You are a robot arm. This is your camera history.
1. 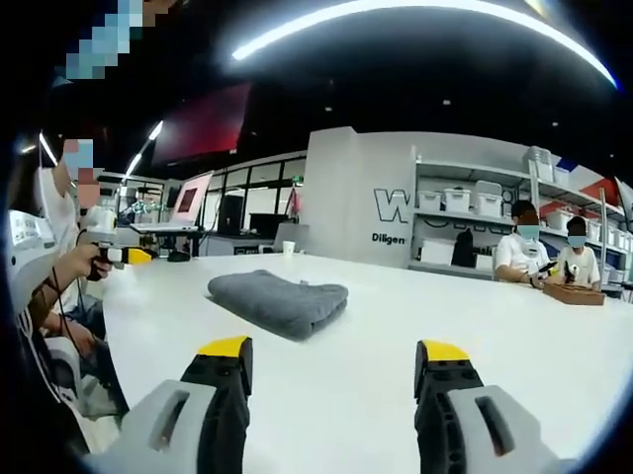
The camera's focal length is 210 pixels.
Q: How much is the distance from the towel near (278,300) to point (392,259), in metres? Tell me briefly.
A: Estimated: 3.03 m.
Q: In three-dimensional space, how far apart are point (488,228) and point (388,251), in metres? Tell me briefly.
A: About 1.66 m apart.
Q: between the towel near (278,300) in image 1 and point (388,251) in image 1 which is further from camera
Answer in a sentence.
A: Point (388,251) in image 1 is the farther one.
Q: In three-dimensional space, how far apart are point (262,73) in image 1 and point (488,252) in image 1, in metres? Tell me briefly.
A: About 4.13 m.
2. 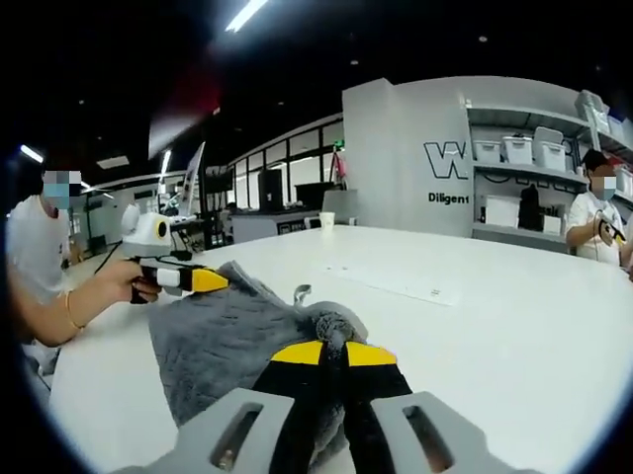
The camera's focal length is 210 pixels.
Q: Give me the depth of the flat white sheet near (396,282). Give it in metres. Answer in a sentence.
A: I'd say 0.36 m.
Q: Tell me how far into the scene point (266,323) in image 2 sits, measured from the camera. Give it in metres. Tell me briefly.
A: 0.20 m from the camera.
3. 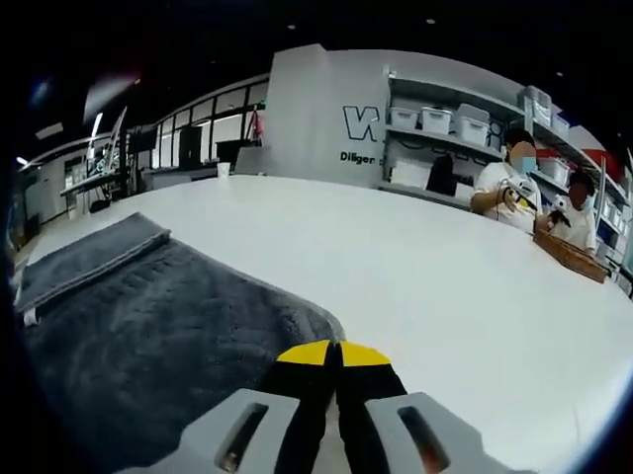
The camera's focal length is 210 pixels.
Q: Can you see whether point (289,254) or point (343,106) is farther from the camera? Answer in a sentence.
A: Point (343,106), it's more distant.
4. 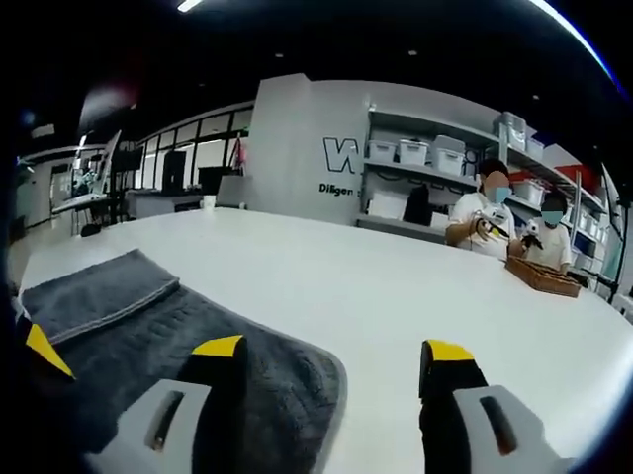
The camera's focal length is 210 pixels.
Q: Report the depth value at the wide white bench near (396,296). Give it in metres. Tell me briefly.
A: Roughly 0.33 m.
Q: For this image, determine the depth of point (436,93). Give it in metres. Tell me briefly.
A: Close to 2.22 m.
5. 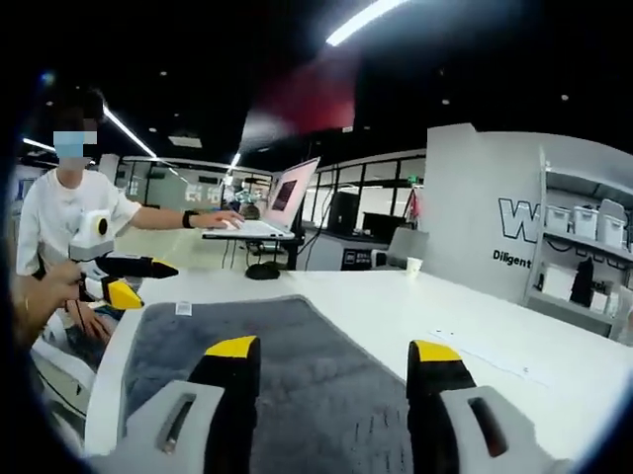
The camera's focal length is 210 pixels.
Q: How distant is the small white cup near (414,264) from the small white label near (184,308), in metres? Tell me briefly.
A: roughly 0.91 m
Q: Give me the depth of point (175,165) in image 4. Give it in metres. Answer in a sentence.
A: The depth is 2.27 m.
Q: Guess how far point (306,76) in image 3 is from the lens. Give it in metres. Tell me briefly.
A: Somewhere near 2.43 m.
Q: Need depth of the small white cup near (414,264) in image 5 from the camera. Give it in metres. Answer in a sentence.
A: It's about 0.92 m away.
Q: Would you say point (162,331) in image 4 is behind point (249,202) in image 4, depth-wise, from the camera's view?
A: Nope
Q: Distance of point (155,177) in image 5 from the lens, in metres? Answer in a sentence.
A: I'd estimate 4.34 m.
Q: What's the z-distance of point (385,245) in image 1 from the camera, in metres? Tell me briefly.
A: About 3.20 m.
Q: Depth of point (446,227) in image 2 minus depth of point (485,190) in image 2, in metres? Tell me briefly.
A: Around 0.49 m deeper.
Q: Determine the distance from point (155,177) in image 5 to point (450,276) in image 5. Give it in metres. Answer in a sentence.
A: The distance is about 7.36 m.
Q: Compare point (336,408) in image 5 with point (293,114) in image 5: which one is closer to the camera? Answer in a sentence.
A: Point (336,408) in image 5 is in front.
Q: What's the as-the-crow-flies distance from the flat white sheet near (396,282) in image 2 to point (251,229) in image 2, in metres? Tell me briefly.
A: Around 2.65 m, point to point.
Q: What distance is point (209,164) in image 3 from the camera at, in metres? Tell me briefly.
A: Somewhere near 2.52 m.
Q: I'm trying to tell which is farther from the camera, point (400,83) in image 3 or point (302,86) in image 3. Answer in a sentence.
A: Point (302,86) in image 3 is farther.
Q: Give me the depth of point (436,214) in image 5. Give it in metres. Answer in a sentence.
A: Point (436,214) in image 5 sits about 2.76 m away.
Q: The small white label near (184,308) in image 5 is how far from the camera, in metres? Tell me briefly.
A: 0.30 m, roughly.
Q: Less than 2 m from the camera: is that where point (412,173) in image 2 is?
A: Nope
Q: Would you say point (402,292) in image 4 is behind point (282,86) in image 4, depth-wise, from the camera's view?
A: Nope
